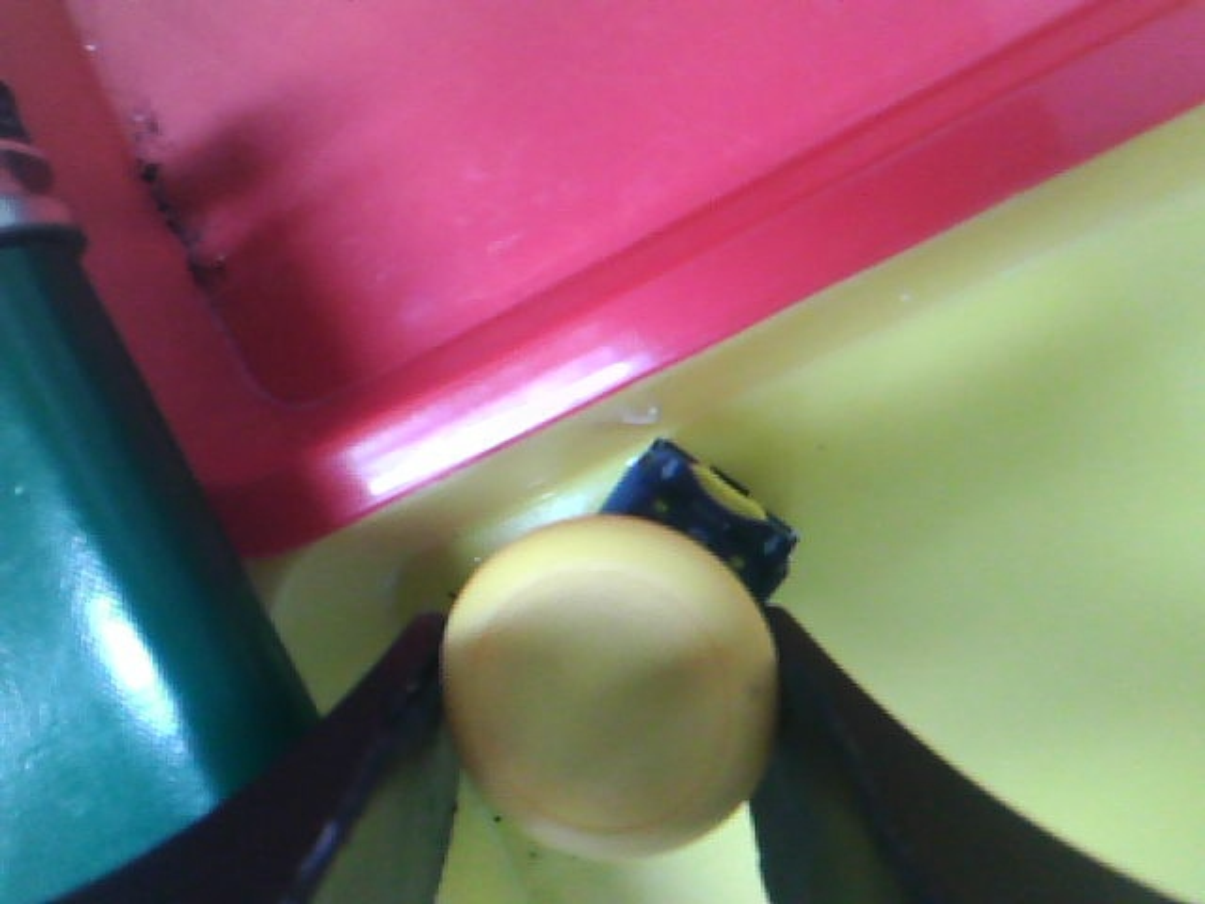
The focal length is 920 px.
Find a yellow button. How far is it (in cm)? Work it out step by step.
Location: (612, 678)
Opposite edges: (597, 516), (624, 856)
Span in the image = √((624 - 597)² + (856 - 516)²) = 341 px
Real span ≈ 3.7 cm
Distance = focal length × real span / span in the image = 920 × 3.7 / 341 = 10.0 cm
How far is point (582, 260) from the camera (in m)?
0.179
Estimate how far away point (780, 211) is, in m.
0.144
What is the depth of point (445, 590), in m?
0.184
